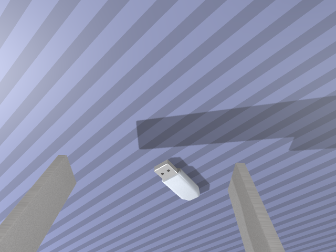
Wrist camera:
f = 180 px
[INFO] gripper advance needed to reach the plug seen at (177, 180): 21 millimeters
[INFO] gripper lateral delta to the plug seen at (177, 180): Right 15 millimeters
